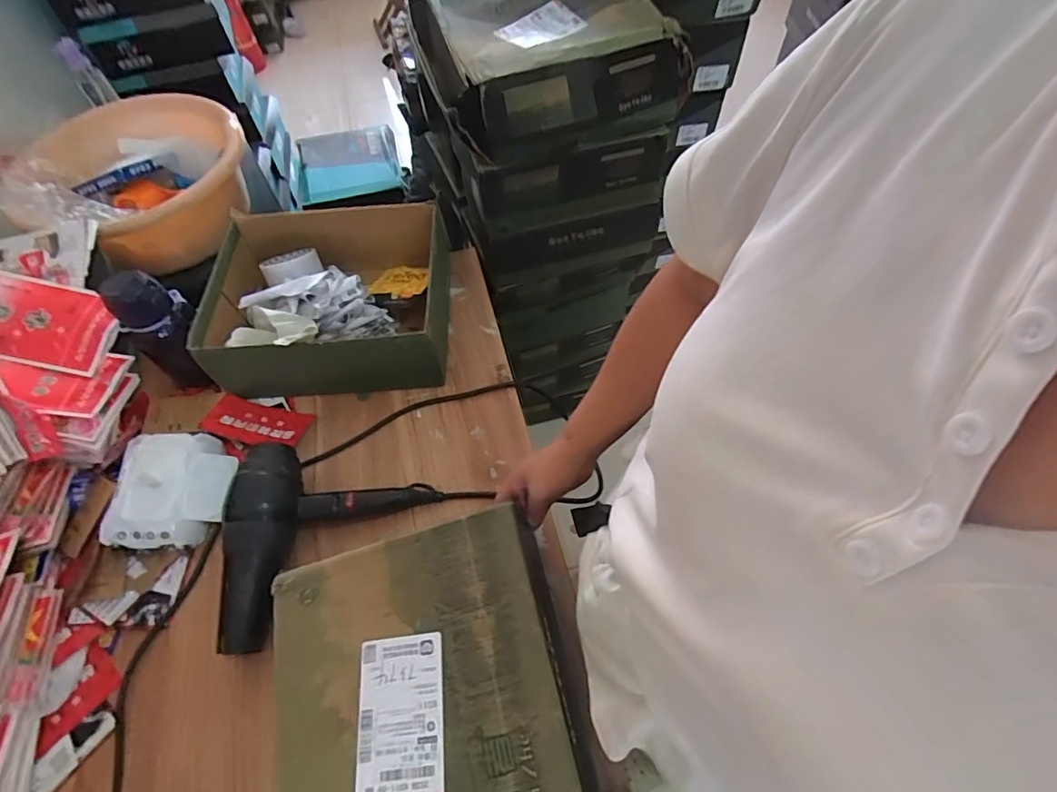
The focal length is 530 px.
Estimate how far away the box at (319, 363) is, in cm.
79.7
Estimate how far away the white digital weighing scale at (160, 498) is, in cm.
67.6
